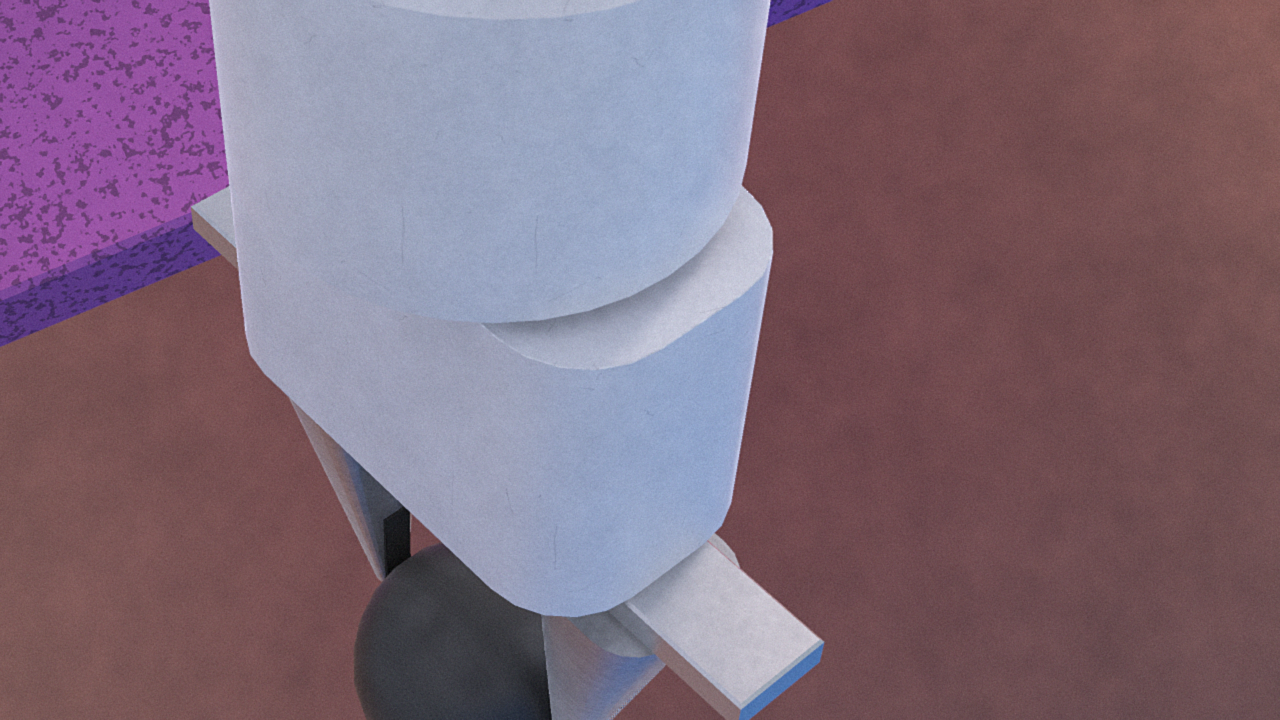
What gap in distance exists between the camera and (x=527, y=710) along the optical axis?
1.111 ft

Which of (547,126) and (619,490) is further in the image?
(619,490)

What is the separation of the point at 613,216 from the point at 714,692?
0.247ft

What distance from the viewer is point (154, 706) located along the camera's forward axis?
1.364m

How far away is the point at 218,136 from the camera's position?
0.594 meters

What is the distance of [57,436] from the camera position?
1.432 m

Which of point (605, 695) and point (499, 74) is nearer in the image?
point (499, 74)

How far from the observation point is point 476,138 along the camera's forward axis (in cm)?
22.2

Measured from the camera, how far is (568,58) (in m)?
0.215

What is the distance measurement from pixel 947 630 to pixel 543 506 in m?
1.147

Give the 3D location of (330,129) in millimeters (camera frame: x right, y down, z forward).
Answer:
(-34, -25, 227)

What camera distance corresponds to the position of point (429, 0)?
209 mm

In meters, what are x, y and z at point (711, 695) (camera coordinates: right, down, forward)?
(0.010, 0.045, 0.279)

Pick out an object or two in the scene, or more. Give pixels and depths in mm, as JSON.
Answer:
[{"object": "ball", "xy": [448, 647], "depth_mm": 336}]

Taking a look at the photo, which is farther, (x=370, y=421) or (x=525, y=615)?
(x=525, y=615)

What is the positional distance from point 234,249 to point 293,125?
9.9 centimetres

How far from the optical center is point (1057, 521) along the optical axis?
4.611 feet

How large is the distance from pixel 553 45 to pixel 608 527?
78 mm
